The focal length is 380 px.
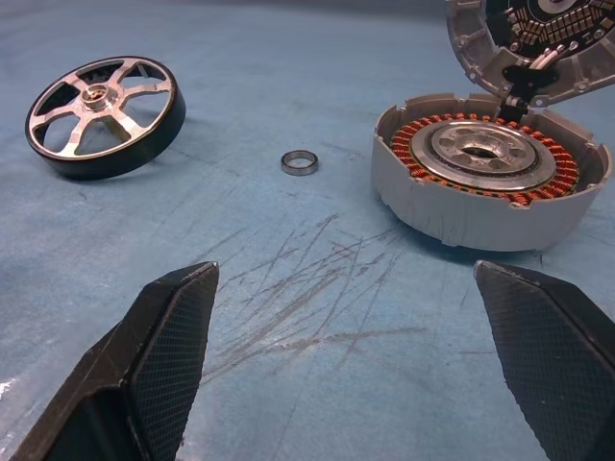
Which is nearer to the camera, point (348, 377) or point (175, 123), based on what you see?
point (348, 377)

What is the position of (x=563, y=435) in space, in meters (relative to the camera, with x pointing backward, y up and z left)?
(-0.068, -0.037, -0.048)

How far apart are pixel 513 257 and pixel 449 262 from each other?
0.03 meters

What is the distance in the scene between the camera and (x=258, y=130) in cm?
26.1

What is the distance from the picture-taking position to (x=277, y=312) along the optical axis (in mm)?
145

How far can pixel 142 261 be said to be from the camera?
172 mm

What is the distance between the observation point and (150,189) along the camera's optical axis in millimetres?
211

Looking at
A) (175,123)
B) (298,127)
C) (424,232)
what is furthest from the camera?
(298,127)

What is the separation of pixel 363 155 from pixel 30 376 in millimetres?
194

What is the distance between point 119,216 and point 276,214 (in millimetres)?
81

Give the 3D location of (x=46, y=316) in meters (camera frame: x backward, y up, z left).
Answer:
(-0.150, -0.034, 0.101)

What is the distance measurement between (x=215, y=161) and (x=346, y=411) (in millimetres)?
166

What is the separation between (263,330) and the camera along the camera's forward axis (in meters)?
0.14

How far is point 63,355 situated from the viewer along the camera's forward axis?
137 millimetres

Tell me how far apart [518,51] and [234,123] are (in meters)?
0.17

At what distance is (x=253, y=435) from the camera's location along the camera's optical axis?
112 mm

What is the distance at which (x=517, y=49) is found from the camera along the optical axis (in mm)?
187

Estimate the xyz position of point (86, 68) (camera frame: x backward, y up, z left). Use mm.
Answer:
(-249, 107, 141)

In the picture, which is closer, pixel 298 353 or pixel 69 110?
pixel 298 353

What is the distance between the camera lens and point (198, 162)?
232 millimetres

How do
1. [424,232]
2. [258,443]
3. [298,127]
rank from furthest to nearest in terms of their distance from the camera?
[298,127] → [424,232] → [258,443]

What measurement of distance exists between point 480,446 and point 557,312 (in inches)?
2.34

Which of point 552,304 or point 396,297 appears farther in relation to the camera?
point 396,297
